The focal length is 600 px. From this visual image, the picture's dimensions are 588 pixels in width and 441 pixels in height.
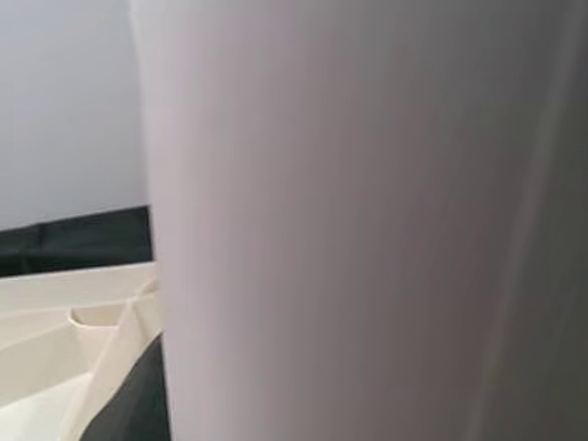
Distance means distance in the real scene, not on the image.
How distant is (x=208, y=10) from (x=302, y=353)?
1.13 inches

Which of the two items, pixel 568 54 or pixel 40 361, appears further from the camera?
pixel 40 361

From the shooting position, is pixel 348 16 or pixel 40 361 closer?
pixel 348 16

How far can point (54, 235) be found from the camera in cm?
62.2

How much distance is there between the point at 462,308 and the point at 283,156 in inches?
0.73

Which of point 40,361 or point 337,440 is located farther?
point 40,361

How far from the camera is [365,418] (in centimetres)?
5.1

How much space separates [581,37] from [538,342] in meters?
0.02

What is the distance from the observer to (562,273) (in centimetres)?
4.5

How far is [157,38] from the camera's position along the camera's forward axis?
0.165 feet

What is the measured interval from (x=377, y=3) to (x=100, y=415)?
52 mm

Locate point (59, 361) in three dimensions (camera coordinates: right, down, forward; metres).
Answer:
(-0.143, 0.086, 0.355)

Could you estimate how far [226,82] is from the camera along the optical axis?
47 millimetres

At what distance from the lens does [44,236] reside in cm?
62.1

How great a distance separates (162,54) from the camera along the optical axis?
51mm

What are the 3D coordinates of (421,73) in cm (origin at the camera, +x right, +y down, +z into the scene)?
(0.9, -1.0, 4.2)

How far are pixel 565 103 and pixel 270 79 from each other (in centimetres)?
2.1

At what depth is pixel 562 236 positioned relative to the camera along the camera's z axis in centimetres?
4.5

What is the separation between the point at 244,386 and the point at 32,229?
0.64m

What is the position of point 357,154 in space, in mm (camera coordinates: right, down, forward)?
(5, -5, 44)

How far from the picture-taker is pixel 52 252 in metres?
0.58
